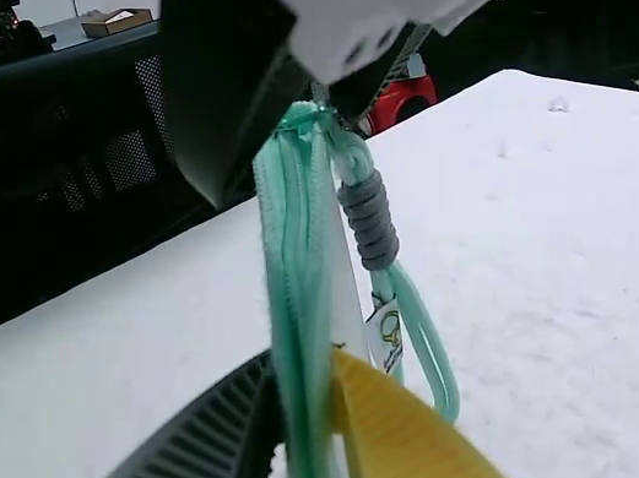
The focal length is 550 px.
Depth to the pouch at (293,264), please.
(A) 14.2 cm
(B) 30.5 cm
(A) 14.2 cm
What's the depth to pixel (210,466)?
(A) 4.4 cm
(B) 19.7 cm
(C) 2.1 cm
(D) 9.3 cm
(D) 9.3 cm
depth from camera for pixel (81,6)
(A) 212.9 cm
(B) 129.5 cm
(A) 212.9 cm
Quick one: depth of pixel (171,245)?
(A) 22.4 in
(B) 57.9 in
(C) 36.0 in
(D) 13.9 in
(A) 22.4 in
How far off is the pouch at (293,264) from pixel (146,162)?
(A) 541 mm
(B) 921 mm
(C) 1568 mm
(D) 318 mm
(A) 541 mm
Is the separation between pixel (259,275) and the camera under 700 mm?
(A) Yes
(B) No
(A) Yes
